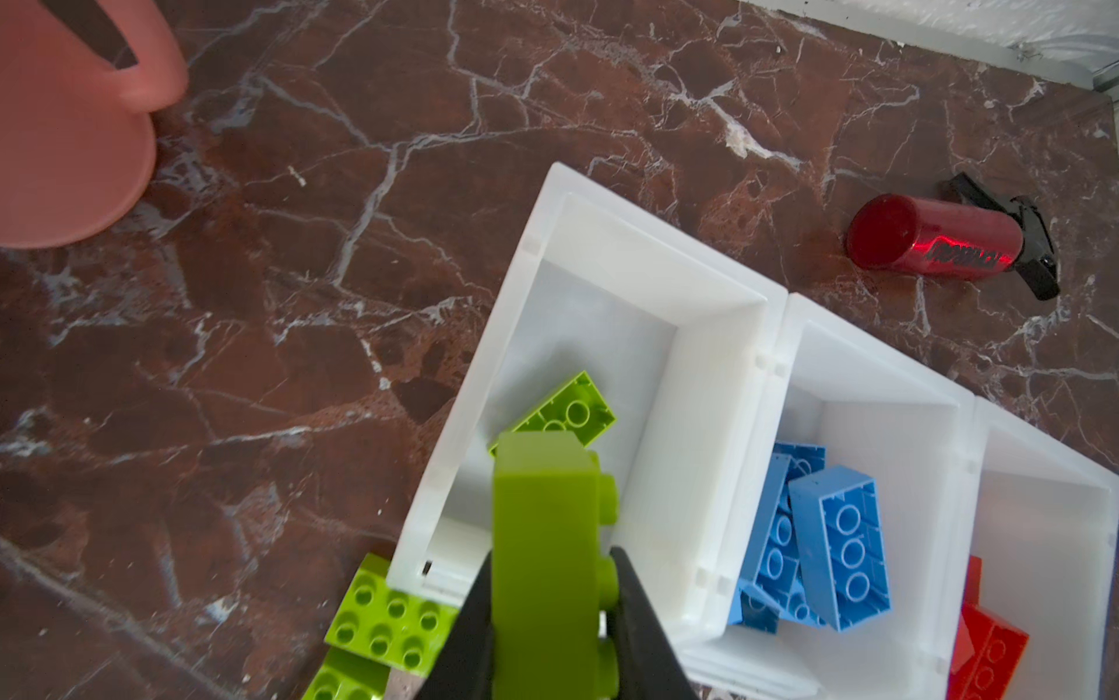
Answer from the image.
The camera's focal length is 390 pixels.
Once the photo is flipped left to right, which side of the frame holds the blue brick at (833, 497), left or right?
Answer:
left
Is the horizontal gap from the blue brick at (833, 497) to the right edge bigger than half the image width?
Answer:
no
Which wording, farther from or closer to, turns 'the lime green lego at (553, 579) is ___ the lens than the blue brick at (833, 497)' into an incorrect statement?
Answer:
farther from
